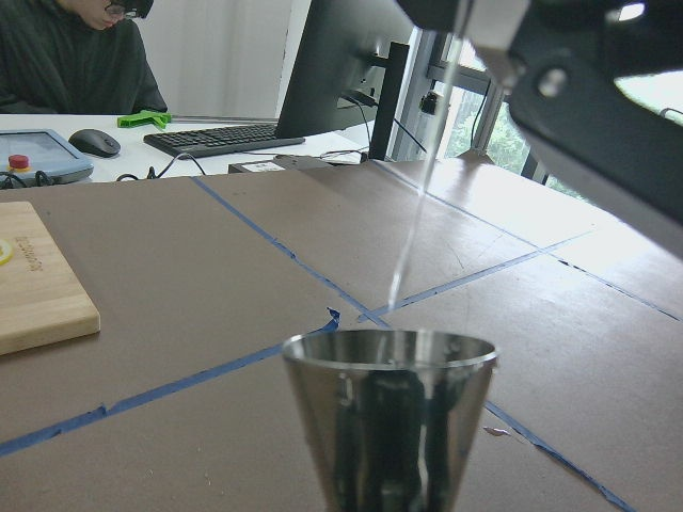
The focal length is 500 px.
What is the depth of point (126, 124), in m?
1.237
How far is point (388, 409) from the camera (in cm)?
17.2
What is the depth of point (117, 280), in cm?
48.0
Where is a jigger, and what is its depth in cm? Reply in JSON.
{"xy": [390, 400], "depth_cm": 17.0}
